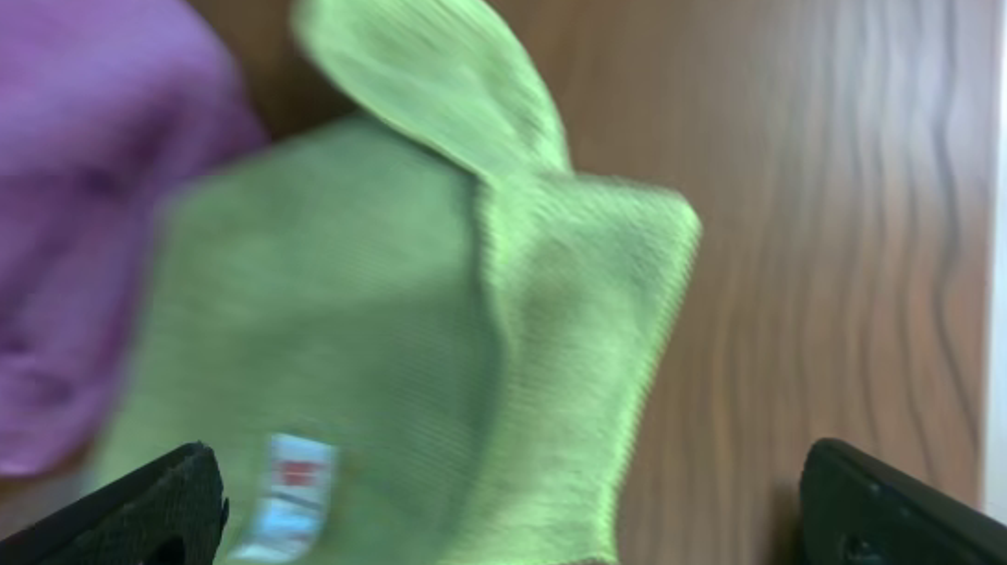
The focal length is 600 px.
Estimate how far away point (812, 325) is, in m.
0.228
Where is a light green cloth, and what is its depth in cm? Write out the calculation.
Pixel: (416, 298)
Endpoints: (170, 217), (662, 344)
Apparent size = sqrt((662 - 170)^2 + (344 - 217)^2) = 508 px
Actual size: about 16.7 cm
Depth = focal length * actual size / apparent size = 600 * 16.7 / 508 = 19.7 cm
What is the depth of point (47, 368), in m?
0.190
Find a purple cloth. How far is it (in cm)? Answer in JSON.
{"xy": [84, 108], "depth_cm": 19.3}
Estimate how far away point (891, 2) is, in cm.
29.0
